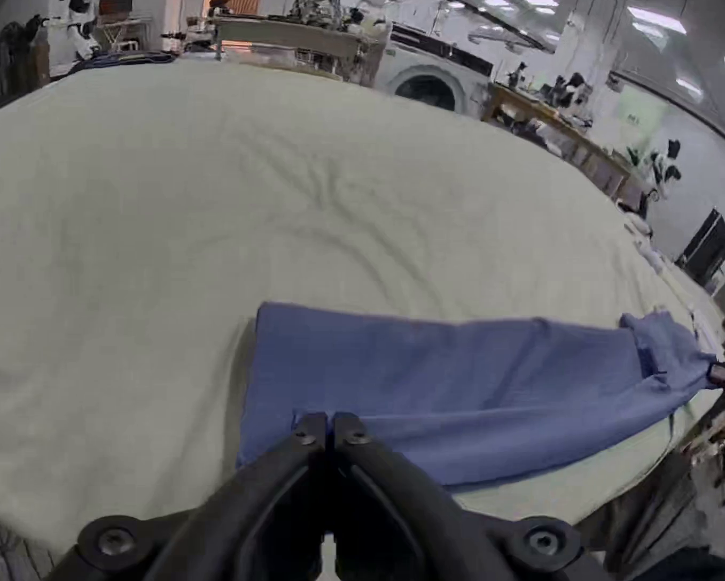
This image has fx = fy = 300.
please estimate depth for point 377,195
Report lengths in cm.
Estimated at 33 centimetres.
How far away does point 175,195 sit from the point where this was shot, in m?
It's 0.23 metres away.
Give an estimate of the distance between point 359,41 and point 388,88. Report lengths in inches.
Looks like 11 inches.
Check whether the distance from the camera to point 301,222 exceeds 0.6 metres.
No.
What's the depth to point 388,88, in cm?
Maybe 134 centimetres.
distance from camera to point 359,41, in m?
It's roughly 1.20 metres from the lens.
